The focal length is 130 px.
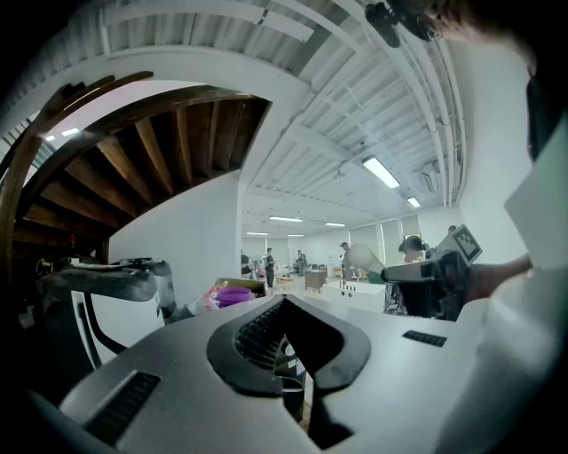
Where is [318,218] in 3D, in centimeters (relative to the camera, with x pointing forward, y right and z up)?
(506.8, 136.8, 36.0)

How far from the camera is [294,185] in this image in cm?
286.7

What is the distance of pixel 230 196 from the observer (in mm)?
1933

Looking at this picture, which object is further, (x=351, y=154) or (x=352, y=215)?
(x=352, y=215)

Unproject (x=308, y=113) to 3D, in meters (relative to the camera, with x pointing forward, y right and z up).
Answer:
(1.218, 0.287, 1.270)

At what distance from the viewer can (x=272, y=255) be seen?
16.461 ft

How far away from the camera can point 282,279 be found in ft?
16.205

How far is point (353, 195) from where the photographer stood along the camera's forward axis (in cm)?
318.9

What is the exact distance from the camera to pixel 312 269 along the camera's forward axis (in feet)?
16.639

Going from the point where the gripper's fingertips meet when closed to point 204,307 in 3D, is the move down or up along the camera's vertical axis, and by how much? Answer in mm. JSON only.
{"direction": "down", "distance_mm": 373}

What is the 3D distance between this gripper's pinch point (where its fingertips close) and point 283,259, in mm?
5199

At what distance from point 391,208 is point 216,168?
203.36 inches

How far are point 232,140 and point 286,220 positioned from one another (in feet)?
11.174

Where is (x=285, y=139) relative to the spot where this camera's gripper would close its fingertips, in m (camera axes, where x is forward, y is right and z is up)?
(1.217, 0.022, 1.029)

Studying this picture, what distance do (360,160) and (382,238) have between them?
4.262 metres

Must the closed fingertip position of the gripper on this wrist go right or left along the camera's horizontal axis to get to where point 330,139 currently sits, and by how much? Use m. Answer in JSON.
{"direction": "right", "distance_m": 0.641}

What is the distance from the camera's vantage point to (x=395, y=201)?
132.25 inches

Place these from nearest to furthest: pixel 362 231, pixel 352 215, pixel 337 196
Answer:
pixel 337 196, pixel 352 215, pixel 362 231

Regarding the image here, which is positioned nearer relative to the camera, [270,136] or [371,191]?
[270,136]

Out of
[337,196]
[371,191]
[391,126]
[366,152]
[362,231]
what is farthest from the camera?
[362,231]

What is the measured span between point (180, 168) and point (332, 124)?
1830mm

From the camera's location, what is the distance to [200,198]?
167.8 cm

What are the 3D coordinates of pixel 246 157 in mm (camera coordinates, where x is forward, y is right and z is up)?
(1654, -486, 949)

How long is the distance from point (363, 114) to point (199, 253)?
259.2cm

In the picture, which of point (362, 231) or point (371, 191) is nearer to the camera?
point (371, 191)

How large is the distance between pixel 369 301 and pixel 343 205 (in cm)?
272.6

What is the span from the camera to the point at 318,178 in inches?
101.09
